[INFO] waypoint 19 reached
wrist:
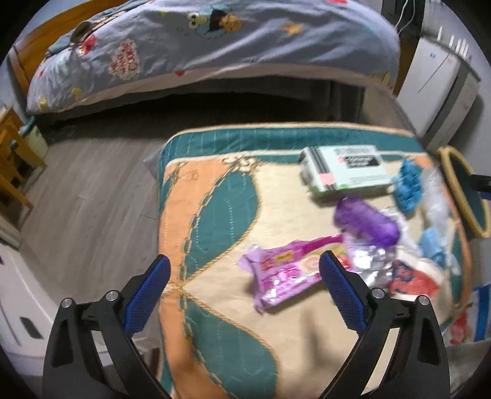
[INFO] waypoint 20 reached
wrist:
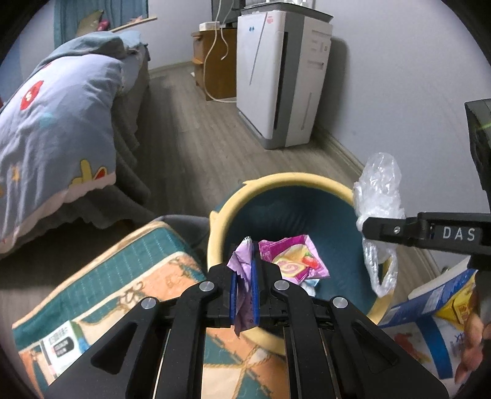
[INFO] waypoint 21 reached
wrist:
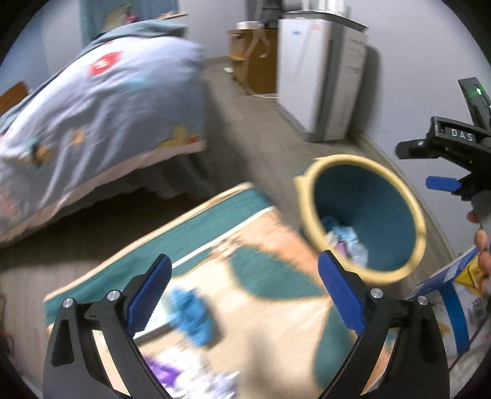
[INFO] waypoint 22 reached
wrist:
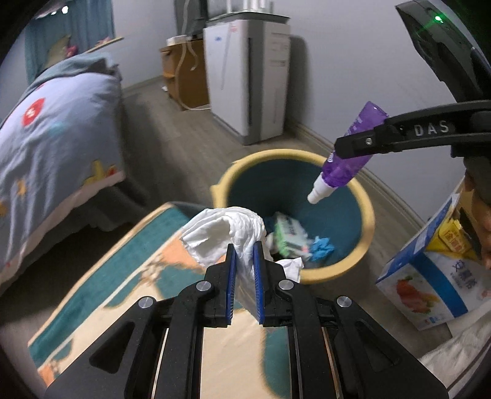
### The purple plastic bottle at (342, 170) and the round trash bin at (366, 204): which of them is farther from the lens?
The round trash bin

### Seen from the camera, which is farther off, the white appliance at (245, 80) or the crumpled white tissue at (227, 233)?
The white appliance

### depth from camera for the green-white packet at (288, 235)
15.9 inches

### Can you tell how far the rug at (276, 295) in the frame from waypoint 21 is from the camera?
8.7 inches

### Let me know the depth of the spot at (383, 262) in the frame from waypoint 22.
18.1 inches

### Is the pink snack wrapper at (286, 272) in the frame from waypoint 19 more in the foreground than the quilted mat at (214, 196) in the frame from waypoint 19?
Yep

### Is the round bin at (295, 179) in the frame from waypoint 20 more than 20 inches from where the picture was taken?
Nope

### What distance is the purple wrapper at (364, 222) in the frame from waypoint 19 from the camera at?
7.0 inches

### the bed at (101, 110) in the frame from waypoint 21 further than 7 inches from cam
Yep

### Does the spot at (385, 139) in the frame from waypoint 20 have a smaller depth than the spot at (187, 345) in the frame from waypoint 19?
Nope

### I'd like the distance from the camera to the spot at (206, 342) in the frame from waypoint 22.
7.1 inches

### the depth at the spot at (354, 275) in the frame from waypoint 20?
10.9 inches

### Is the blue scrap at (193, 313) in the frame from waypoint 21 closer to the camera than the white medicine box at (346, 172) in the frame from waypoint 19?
Yep

